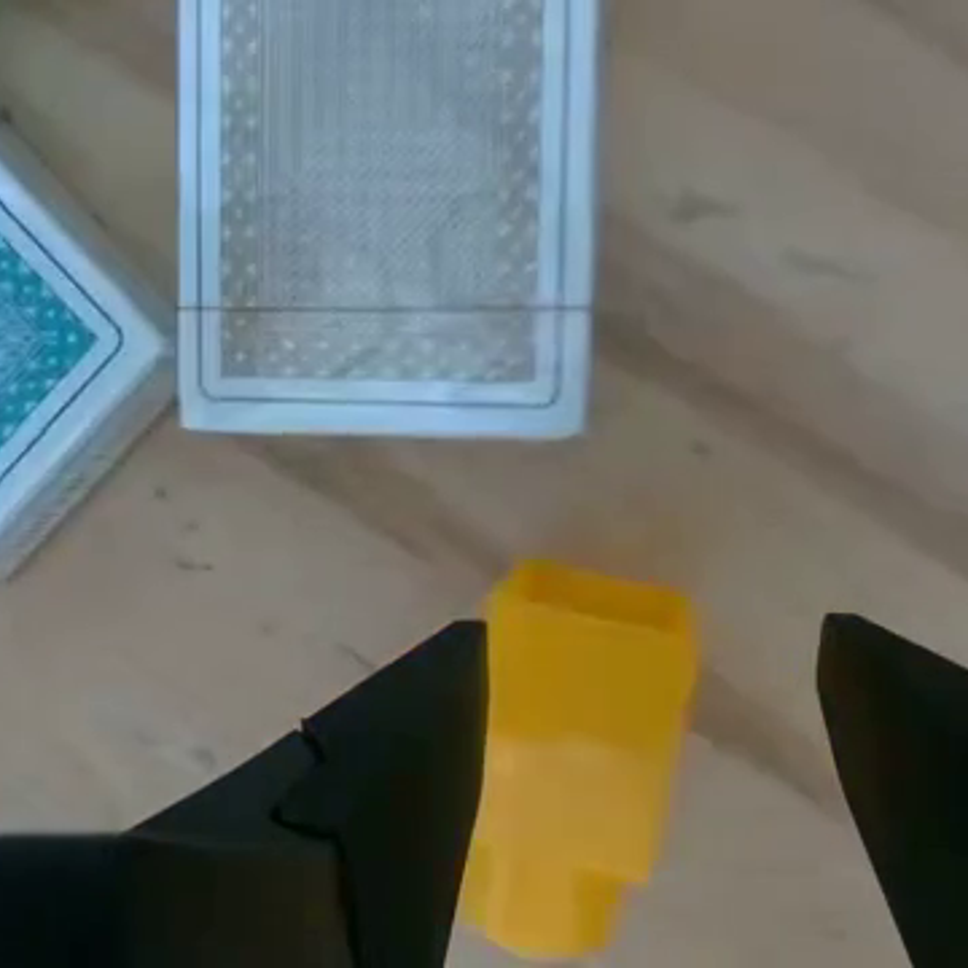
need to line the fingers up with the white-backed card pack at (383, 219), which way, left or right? left
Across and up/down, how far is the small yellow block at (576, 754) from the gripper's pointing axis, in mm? 9mm left and 23mm down
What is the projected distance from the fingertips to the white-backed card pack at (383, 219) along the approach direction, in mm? approx. 44mm
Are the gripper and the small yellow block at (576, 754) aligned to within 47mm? yep
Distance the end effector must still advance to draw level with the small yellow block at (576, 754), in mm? approx. 9mm
